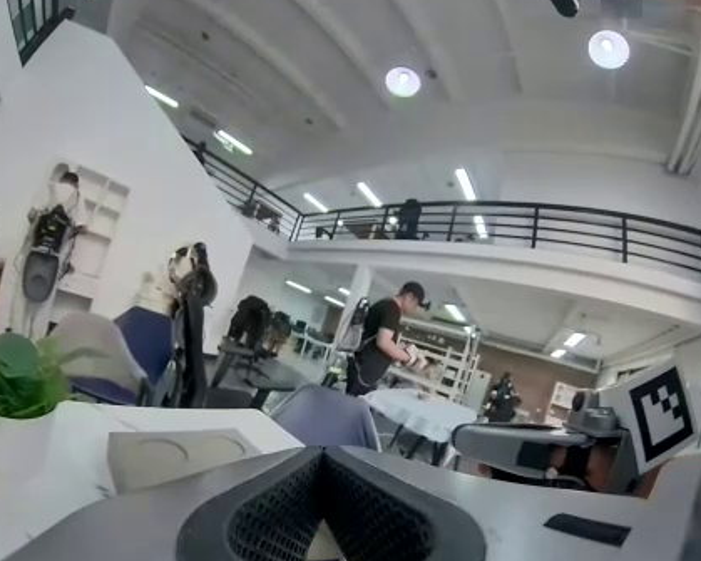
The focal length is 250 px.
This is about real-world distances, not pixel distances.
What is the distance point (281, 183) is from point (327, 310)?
3.935 m

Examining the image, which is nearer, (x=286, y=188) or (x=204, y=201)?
(x=204, y=201)

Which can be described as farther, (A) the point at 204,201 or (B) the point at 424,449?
(A) the point at 204,201

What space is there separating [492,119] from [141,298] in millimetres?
6382

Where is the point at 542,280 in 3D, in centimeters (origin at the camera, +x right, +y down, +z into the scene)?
(238.3, -6.8, 282.3)

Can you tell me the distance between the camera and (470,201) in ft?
13.149

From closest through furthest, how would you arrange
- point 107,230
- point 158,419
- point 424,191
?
point 158,419 < point 107,230 < point 424,191

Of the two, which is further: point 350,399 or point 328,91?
point 328,91

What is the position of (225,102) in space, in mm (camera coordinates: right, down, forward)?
(-2896, -4505, 5245)

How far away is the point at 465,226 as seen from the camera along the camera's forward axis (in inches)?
163.65

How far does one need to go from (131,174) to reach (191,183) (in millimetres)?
773

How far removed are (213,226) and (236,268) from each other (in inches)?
27.47

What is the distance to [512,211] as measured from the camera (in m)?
3.746

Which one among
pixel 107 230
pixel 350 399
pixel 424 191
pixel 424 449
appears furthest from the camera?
pixel 424 191

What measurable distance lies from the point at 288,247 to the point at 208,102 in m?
4.322

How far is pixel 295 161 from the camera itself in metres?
6.759

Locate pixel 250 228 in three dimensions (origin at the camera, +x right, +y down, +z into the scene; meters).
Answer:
(-2.043, -1.121, 4.979)

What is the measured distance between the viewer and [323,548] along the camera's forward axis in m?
0.219

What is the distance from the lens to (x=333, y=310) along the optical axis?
6573 mm

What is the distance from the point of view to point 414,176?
6105 millimetres

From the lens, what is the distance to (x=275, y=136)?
20.676ft

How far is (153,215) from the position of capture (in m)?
2.491

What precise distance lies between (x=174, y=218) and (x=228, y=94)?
14.392 ft
